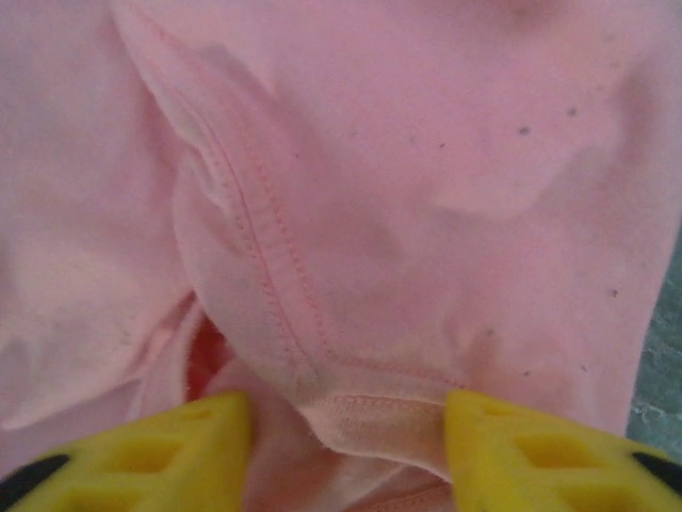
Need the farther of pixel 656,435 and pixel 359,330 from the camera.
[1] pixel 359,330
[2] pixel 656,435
[2]
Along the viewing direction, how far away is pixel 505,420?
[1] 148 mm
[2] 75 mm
[2]
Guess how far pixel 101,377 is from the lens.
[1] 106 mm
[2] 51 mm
[1]
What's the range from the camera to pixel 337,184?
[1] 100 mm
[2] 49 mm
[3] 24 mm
[1]
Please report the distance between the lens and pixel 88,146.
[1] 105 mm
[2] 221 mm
[1]
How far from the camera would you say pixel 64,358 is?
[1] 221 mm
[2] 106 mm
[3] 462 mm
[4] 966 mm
[2]
